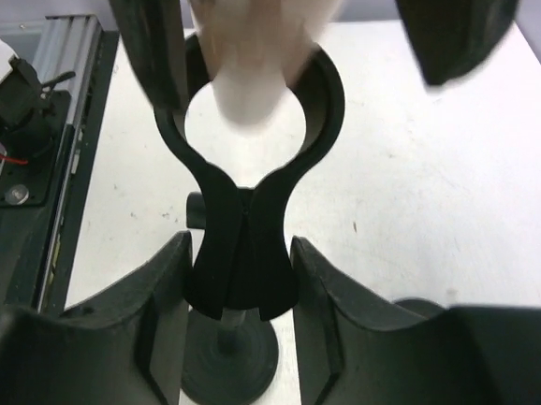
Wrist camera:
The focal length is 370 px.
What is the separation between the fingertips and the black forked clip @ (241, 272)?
1.5 in in a straight line.
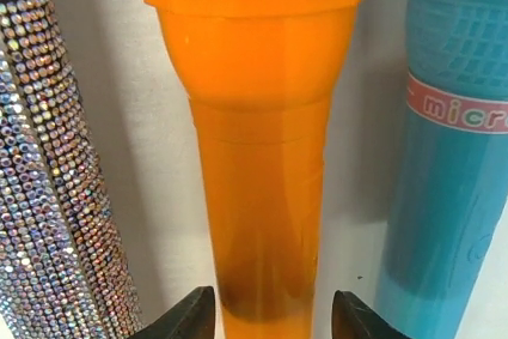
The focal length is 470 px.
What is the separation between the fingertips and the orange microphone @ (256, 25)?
3.3 in in a straight line.
